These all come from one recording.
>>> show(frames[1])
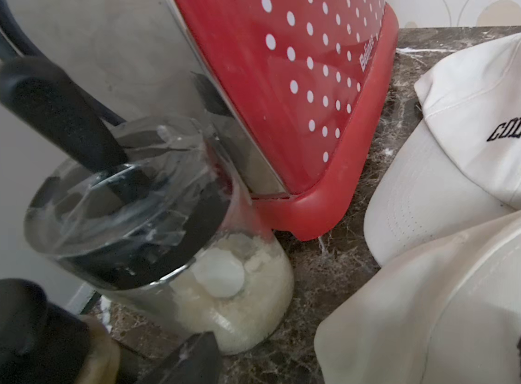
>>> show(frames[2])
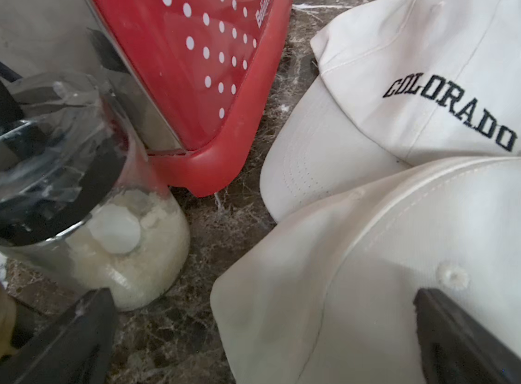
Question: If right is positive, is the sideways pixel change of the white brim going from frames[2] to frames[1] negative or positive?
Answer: positive

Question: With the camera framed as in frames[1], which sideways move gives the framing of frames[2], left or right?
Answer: right

